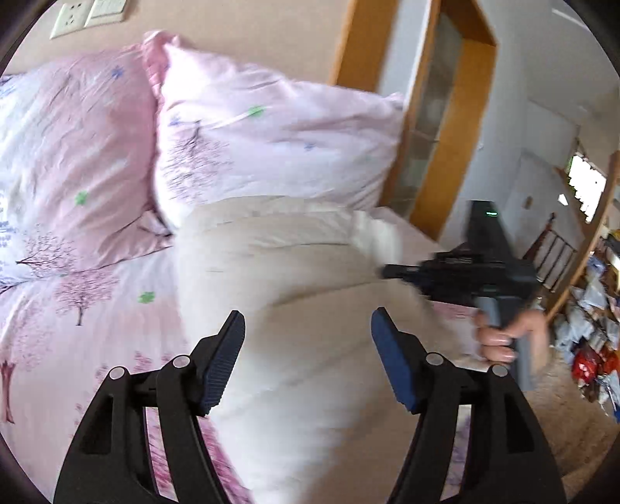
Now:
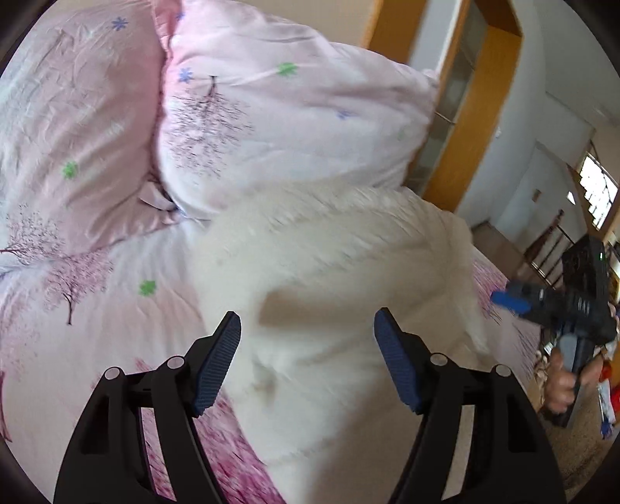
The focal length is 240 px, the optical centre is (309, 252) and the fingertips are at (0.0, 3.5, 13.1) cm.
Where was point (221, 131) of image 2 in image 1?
[206, 167]
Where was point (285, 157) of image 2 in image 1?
[262, 186]
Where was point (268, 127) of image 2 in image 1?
[245, 162]
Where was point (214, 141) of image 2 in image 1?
[200, 176]
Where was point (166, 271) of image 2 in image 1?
[162, 284]
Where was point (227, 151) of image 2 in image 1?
[211, 184]
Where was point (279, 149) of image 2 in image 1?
[256, 180]
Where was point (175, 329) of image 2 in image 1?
[170, 332]
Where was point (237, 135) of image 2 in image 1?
[219, 170]
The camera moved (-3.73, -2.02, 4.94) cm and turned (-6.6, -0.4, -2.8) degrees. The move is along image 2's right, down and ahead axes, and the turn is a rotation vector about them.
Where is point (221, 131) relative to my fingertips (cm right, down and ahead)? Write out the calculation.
Same point in image 1: (206, 167)
Lens distortion: too large to triangulate
Depth by eye ≈ 27.2 cm
Right of the camera ≈ -11.6 cm
Down from the camera ≈ -15.9 cm
Offset = (right, down, depth) - fingertips = (-11.6, -15.9, 27.2) - (0.0, 3.5, 13.1) = (-11.6, -19.4, 14.1) cm
Between the fingers? no
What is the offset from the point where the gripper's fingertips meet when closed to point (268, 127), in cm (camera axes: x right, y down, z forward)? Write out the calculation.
Same point in image 1: (245, 162)
Lens distortion: too large to triangulate
Depth by eye ≈ 29.1 cm
Right of the camera ≈ -5.5 cm
Down from the camera ≈ -17.0 cm
Offset = (right, down, depth) - fingertips = (-5.5, -17.0, 29.1) - (0.0, 3.5, 13.1) = (-5.5, -20.5, 16.0) cm
Between the fingers? no
